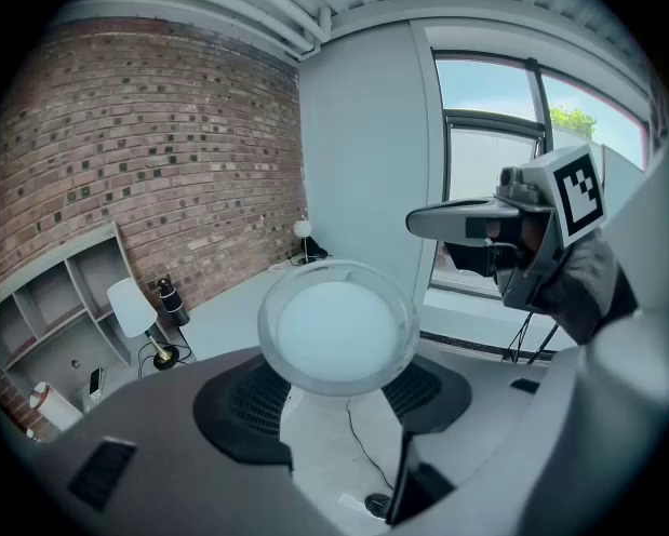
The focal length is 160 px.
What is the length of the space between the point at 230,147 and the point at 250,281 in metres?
0.88

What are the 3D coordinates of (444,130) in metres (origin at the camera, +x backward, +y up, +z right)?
(-0.769, 0.932, 0.748)

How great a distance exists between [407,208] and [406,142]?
1.512 ft

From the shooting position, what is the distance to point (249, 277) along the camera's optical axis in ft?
3.56

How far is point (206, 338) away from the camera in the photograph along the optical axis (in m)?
0.59

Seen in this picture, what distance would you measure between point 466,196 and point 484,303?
0.93 metres

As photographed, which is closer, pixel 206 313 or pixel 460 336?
pixel 206 313

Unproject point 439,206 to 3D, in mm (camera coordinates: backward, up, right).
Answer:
(-131, 57, 98)

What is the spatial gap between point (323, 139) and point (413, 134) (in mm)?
710

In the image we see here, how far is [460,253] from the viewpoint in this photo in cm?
16.8

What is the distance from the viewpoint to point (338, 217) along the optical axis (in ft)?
4.44

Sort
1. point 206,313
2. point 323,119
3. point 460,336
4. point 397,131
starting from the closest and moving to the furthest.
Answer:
1. point 206,313
2. point 397,131
3. point 323,119
4. point 460,336

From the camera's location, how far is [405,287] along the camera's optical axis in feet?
4.24

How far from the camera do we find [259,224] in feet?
3.56

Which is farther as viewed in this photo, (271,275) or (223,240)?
(271,275)

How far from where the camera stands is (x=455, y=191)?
1016mm

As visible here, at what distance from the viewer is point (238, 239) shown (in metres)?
0.96

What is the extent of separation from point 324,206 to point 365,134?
2.213 ft

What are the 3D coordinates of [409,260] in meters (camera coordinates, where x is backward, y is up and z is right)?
(-1.196, 0.053, 0.578)

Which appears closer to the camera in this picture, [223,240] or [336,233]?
[223,240]

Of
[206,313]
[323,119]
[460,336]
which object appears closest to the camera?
[206,313]

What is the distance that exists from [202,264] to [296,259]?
0.73 metres

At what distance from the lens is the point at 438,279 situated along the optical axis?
4.509ft
